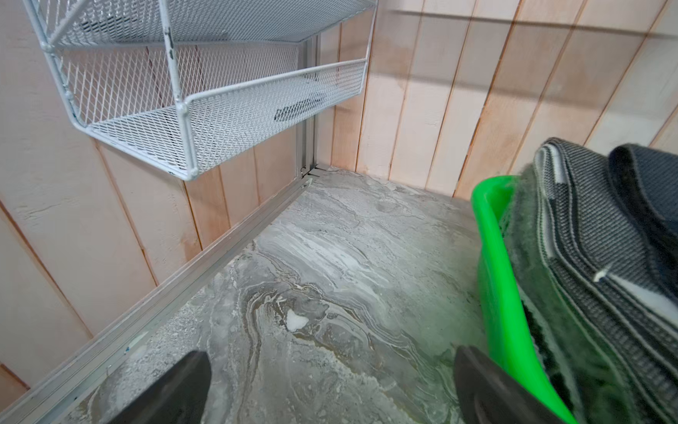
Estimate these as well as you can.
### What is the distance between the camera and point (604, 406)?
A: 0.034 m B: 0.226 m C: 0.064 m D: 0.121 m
D

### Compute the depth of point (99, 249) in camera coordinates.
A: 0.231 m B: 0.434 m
A

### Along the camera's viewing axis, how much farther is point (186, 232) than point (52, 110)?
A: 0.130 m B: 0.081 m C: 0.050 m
A

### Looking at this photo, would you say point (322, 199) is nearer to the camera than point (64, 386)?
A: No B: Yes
A

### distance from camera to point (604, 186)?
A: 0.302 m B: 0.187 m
B

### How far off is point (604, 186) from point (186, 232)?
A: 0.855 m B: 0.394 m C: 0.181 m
B

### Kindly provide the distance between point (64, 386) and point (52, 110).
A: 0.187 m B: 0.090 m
A

